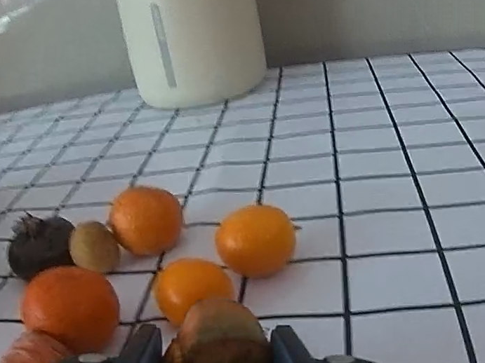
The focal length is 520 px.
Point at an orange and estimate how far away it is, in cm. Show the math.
Pixel: (254, 239)
Opposite edges: (241, 209), (273, 273)
Span in the image = sqrt((273 - 241)^2 + (273 - 209)^2) = 72 px
Actual span ≈ 3.3 cm
Distance = focal length * actual span / span in the image = 520 * 3.3 / 72 = 23.8 cm
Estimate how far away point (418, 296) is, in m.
0.211
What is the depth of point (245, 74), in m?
0.484
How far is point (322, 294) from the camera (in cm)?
22.5
